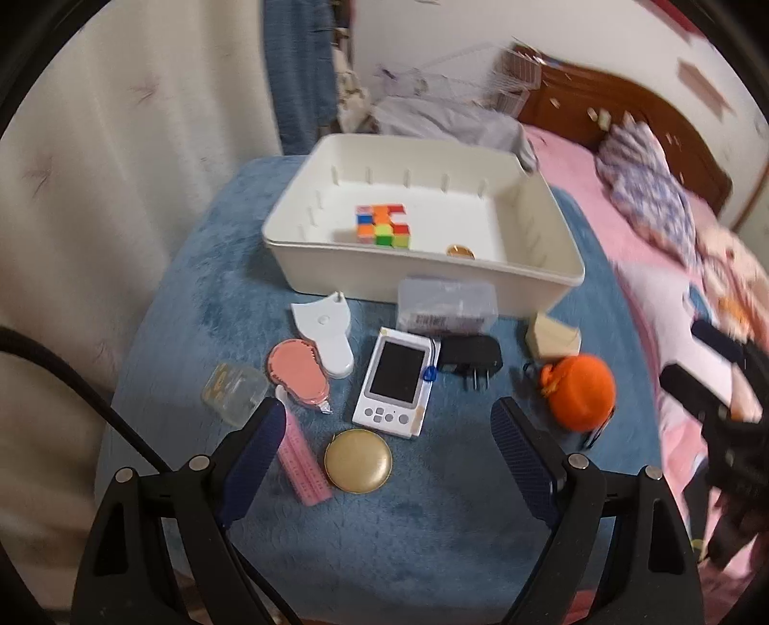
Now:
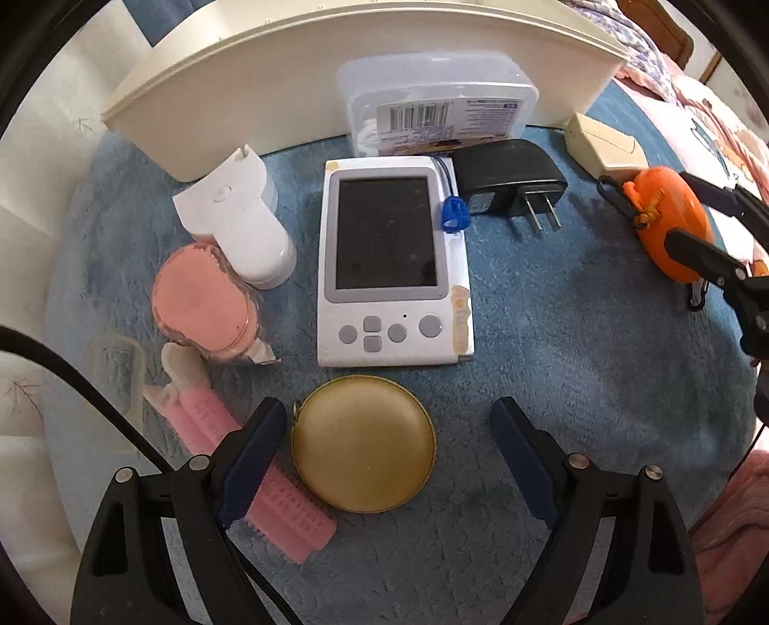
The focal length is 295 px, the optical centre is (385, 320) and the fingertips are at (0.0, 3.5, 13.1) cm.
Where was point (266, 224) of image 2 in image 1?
[346, 351]
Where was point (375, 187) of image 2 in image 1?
[400, 349]
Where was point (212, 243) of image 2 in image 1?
[313, 345]
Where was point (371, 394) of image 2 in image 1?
[369, 440]
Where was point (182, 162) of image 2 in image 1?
[302, 282]
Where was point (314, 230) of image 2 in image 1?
[365, 358]
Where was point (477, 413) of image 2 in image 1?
[414, 466]
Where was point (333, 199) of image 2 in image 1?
[380, 349]
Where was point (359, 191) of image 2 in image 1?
[393, 349]
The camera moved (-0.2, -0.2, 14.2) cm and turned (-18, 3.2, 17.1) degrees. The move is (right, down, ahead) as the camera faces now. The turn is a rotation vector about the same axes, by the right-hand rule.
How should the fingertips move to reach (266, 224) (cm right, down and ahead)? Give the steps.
In image 1: (346, 351)
Lens distortion: too large to triangulate
Estimated depth ≈ 11.5 cm
Right of the camera ≈ -5.1 cm
Down from the camera ≈ -4.2 cm
From the fingertips = (right, down, depth) − fingertips = (-5.1, -4.2, 11.5) − (0.0, 3.5, 13.1) = (-5.1, -7.7, -1.6) cm
Between the fingers? no
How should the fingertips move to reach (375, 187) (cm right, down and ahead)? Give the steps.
In image 1: (400, 349)
Lens distortion: too large to triangulate
Estimated depth ≈ 11.6 cm
Right of the camera ≈ -0.4 cm
Down from the camera ≈ -5.6 cm
From the fingertips = (right, down, depth) − fingertips = (-0.4, -5.6, 11.6) − (0.0, 3.5, 13.1) = (-0.4, -9.1, -1.5) cm
Between the fingers? no
